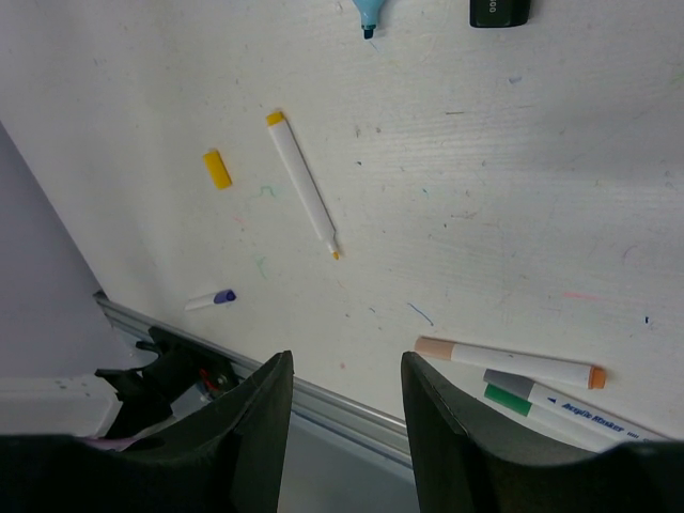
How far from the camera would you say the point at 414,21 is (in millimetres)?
201

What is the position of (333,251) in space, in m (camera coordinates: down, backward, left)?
(-0.009, -0.316, 0.012)

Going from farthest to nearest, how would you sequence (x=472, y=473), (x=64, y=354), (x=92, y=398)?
1. (x=64, y=354)
2. (x=92, y=398)
3. (x=472, y=473)

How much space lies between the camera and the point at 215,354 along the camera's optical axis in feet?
1.881

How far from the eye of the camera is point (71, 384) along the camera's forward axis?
0.461m

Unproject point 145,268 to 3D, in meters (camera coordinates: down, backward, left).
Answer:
(0.007, -0.582, 0.285)

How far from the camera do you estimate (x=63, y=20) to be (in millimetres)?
380

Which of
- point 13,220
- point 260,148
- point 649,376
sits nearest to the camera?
point 649,376

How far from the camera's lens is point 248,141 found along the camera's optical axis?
31.6cm

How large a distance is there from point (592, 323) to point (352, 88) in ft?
0.618

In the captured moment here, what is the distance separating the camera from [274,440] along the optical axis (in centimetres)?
10.9

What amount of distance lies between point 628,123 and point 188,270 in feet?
1.496

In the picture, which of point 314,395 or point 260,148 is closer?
point 260,148

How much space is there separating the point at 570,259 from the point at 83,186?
59.1 centimetres

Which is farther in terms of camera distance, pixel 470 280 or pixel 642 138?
pixel 470 280

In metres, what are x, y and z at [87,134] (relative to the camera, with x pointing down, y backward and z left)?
(-0.147, -0.471, 0.299)

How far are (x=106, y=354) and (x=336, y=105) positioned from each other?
0.783m

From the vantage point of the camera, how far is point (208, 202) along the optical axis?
39.4cm

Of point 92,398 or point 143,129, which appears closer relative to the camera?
point 143,129

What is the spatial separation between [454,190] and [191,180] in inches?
10.24

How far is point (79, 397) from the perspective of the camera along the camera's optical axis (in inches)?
17.90

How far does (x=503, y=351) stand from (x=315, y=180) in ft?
0.566

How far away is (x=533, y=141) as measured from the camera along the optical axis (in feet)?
0.651
